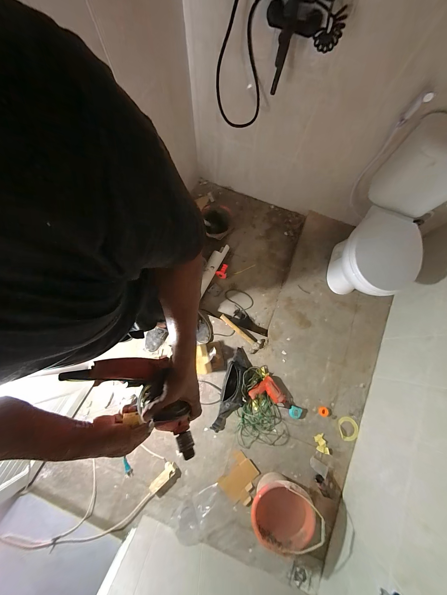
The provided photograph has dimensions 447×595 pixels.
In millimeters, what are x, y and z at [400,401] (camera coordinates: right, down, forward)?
(918, 539, 1102)

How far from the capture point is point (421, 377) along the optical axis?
1.035m

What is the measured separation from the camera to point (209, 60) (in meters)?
1.046

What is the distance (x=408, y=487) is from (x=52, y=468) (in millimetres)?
1774

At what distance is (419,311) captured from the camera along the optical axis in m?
1.191

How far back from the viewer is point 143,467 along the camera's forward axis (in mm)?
1202

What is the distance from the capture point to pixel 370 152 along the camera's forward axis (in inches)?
44.96

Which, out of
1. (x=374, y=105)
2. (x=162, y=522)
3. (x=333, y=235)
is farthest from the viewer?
(x=333, y=235)

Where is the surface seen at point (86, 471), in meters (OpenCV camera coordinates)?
(-0.769, 0.982, 1.194)

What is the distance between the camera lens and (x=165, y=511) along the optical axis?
117.9cm

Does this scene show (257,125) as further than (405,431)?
Yes

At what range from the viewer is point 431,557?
703mm

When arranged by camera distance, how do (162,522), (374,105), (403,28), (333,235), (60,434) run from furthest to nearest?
(333,235) > (162,522) > (374,105) > (403,28) > (60,434)

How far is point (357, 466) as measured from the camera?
1.119m

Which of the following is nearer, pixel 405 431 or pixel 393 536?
pixel 393 536

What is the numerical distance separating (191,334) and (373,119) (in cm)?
137.8

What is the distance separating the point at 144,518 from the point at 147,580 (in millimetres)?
251

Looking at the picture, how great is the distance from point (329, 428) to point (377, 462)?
240 mm

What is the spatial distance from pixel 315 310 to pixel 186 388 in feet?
3.976

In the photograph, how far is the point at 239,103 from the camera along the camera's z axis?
115.7 centimetres

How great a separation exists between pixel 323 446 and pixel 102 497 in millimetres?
1287

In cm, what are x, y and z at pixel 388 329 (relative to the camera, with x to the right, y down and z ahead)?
(103.5, 19.9, 133.3)

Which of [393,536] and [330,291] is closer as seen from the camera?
[393,536]
